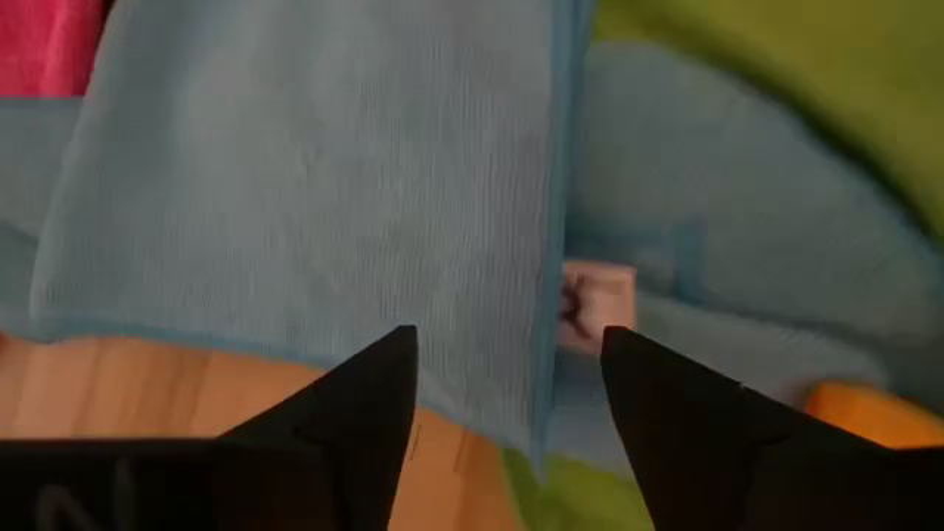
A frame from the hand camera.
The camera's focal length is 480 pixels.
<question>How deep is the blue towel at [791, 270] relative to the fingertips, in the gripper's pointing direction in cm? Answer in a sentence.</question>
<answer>The blue towel at [791, 270] lies ahead of the gripper tips, along the gripper axis, by 1.1 cm.</answer>
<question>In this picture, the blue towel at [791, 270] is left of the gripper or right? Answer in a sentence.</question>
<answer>The side of the gripper that the blue towel at [791, 270] is on is the right.</answer>
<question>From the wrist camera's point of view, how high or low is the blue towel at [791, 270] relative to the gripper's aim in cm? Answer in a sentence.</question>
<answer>On the wrist cam picture, the blue towel at [791, 270] is away from where the fingers aim, vertically, by 1.6 cm up.</answer>
